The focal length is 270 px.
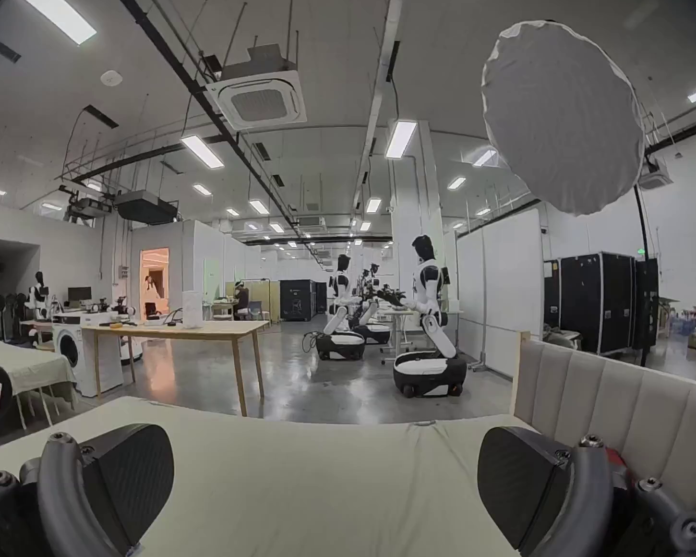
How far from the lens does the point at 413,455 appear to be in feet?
2.60

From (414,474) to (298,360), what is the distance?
138.01 inches

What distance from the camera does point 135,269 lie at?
6.37m

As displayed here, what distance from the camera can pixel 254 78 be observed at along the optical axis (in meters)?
2.32

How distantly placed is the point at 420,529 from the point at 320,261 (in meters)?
8.11

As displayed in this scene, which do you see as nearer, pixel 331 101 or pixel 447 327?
pixel 447 327

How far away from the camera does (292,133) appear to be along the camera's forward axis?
20.739 ft

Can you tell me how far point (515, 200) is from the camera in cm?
739.7

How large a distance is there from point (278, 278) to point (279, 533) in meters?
8.24

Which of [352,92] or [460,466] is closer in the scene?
[460,466]

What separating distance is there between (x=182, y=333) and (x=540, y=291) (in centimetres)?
315.2

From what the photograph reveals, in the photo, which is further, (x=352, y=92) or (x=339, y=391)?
(x=352, y=92)

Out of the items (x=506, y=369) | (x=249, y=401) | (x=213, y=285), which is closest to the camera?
(x=249, y=401)

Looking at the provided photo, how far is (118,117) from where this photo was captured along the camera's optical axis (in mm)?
4123

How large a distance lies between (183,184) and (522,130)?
8700mm

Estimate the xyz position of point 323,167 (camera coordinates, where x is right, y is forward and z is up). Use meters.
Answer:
(-0.707, 7.886, 3.393)

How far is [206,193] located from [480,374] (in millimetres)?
8464

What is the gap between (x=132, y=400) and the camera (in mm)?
1048

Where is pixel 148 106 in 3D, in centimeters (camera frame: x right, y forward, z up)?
(-424.2, 415.2, 391.7)

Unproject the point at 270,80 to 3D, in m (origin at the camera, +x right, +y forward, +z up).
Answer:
(-0.785, 2.395, 2.170)

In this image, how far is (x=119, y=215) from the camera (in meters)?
5.89

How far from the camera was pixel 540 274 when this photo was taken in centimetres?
223.1

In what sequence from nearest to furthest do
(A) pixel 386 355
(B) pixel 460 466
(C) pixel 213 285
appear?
(B) pixel 460 466 < (A) pixel 386 355 < (C) pixel 213 285
